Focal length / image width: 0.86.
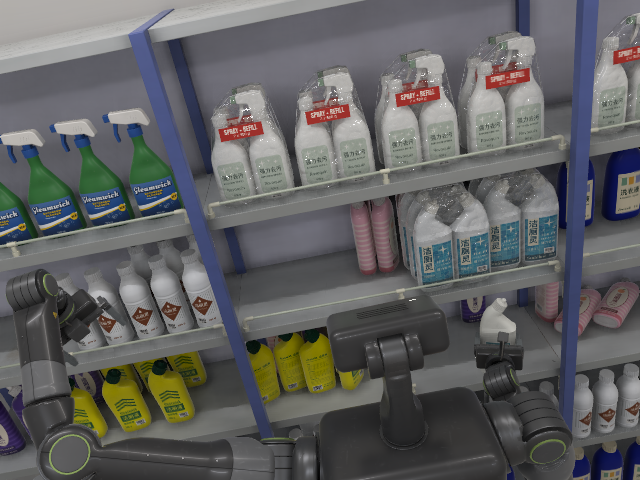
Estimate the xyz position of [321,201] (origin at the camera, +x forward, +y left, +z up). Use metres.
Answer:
(1.316, -0.004, 0.091)

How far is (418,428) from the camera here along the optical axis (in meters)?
0.887

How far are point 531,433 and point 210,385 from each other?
1160 millimetres

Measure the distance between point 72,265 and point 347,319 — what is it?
1.170 metres

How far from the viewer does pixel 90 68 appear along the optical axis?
56.72 inches

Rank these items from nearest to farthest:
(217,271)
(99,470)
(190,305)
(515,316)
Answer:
(99,470) < (217,271) < (190,305) < (515,316)

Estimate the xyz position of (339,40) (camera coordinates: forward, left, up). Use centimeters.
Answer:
(145.5, -5.1, 52.3)

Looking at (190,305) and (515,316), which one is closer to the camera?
(190,305)

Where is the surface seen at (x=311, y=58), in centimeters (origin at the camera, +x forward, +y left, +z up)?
(147.1, 2.3, 48.1)

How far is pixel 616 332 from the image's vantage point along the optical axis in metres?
1.715

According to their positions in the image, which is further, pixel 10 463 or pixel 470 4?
pixel 10 463

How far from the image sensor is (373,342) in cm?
82.2

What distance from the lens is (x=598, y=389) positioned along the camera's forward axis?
1.737m

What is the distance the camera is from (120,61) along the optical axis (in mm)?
1438

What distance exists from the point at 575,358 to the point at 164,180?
4.004 feet

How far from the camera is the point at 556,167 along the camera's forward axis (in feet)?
5.509

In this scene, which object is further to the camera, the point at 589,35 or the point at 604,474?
the point at 604,474

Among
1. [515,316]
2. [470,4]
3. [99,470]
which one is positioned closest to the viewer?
[99,470]

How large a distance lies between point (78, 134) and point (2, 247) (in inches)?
13.04

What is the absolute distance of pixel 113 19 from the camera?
1.445 metres

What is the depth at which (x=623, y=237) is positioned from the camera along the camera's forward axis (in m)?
1.551

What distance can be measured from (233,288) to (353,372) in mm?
442

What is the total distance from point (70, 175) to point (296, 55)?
722 millimetres
